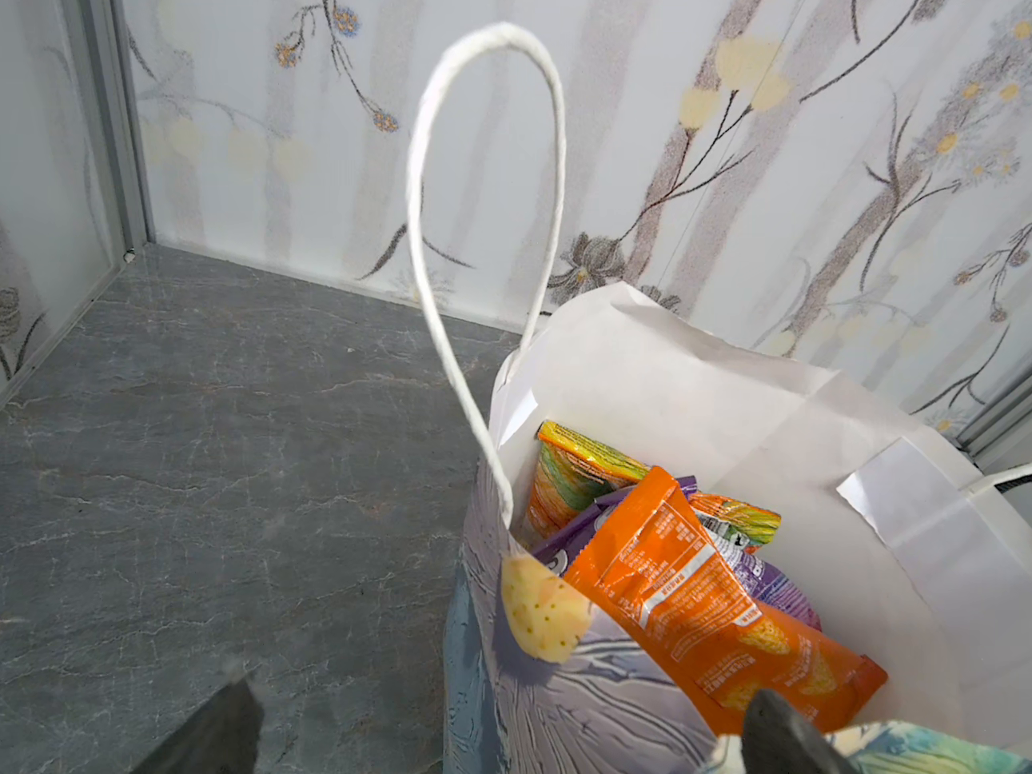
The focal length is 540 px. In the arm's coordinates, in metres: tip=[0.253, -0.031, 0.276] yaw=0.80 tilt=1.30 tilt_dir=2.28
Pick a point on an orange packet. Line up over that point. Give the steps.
Orange packet: at (696, 602)
Where the gripper would land: below the image
Gap right in the image ~ 0.109 m
Gap up in the image ~ 0.074 m
Image right, in the arm's axes = (cos(yaw), sin(yaw)) = (cos(0.80), sin(0.80)) = (0.697, 0.717)
Image up, in the arm's axes = (-sin(yaw), cos(yaw)) = (-0.717, 0.697)
Move = gap right * image right + gap up * image up = 0.109 * (0.697, 0.717) + 0.074 * (-0.717, 0.697) = (0.023, 0.130) m
Goal = tip + move = (0.253, -0.031) + (0.023, 0.130) = (0.276, 0.099) m
Length of the move = sqrt(0.023**2 + 0.130**2) = 0.132 m
Lined up to begin with (within 0.02 m)? 0.132 >= 0.02, so no
